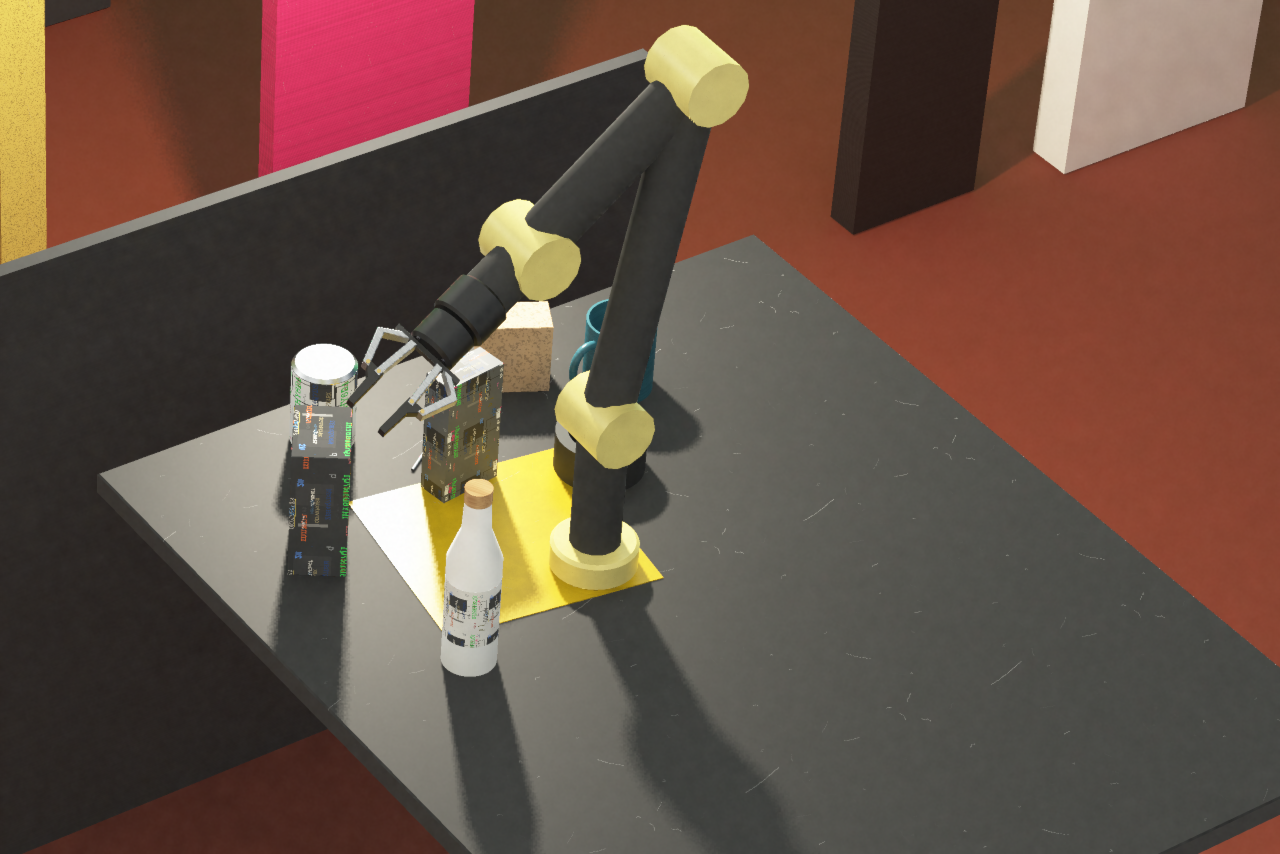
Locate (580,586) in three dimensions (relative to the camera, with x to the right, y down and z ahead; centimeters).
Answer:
(-6.5, 17.3, 514.4)

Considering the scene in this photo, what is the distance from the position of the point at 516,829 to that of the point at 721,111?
0.76m

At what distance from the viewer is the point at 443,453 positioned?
5.21m

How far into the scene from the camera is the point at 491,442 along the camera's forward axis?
525.9 cm

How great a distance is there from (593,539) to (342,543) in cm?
27.1

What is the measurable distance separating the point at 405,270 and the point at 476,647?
0.86 meters

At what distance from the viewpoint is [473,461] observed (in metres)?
5.25

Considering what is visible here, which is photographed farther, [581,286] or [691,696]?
[581,286]

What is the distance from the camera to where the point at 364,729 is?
4942 millimetres

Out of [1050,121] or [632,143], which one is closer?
[632,143]

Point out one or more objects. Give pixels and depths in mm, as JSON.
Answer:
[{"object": "bottle", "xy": [472, 588], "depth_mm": 4949}]

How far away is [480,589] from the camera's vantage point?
16.243 feet

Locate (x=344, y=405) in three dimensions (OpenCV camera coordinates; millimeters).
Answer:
(-329, -24, 5267)

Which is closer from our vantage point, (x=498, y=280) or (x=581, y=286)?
(x=498, y=280)

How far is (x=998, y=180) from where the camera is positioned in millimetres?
7226

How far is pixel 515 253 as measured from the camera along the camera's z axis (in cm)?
489.5

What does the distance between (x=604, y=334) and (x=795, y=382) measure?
0.53 metres

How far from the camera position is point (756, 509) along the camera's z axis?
5.29 m
